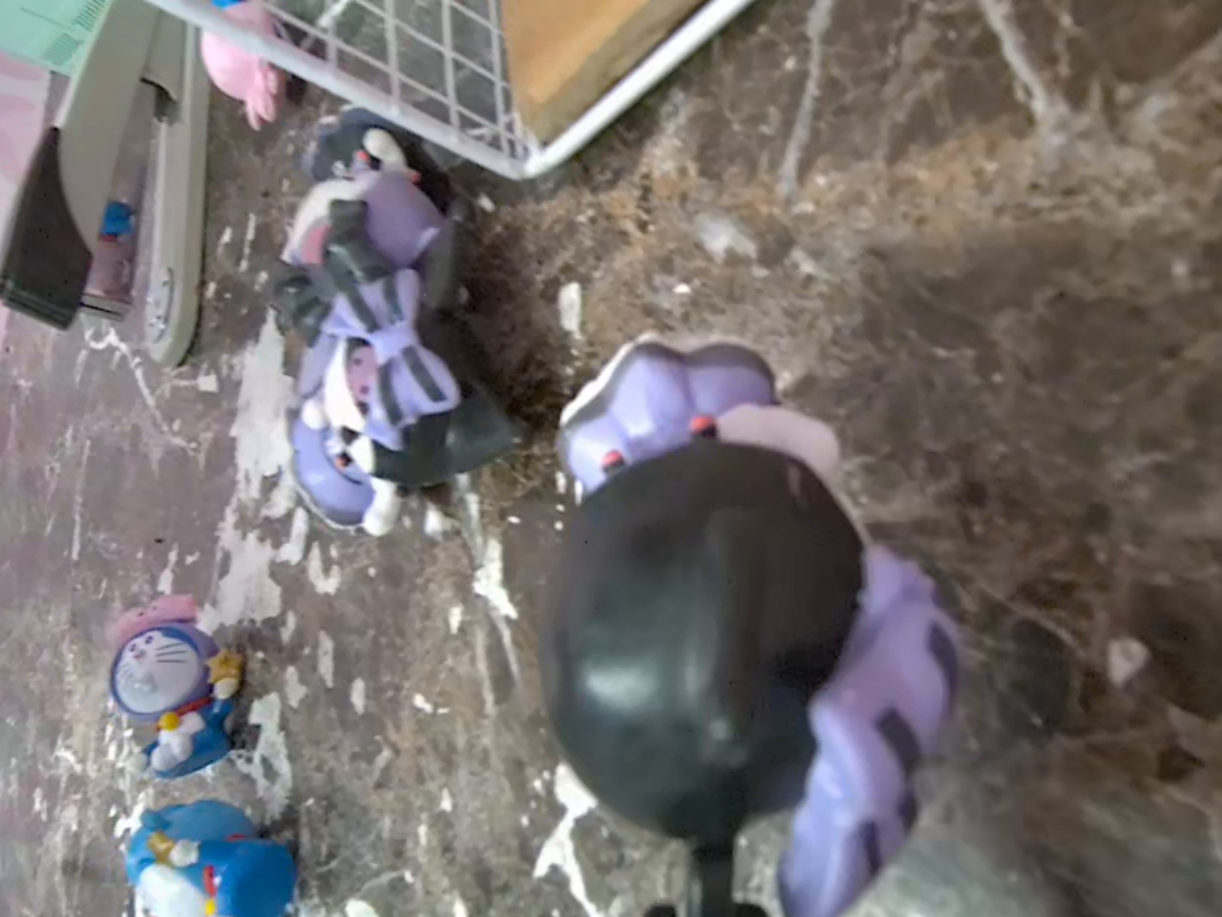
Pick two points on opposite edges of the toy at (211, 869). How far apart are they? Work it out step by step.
Real span ≈ 4.3 cm
Edges: (131, 839), (293, 901)
Apparent span = √((293 - 131)² + (901 - 839)²) = 173 px
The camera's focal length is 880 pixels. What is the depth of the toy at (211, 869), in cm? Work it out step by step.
Depth = focal length × real span / apparent span = 880 × 4.3 / 173 = 21.9 cm
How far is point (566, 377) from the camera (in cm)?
18.3
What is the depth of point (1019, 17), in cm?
12.4
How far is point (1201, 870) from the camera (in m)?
0.10
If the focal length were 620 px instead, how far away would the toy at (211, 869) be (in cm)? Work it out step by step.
Depth = focal length × real span / apparent span = 620 × 4.3 / 173 = 15.4 cm
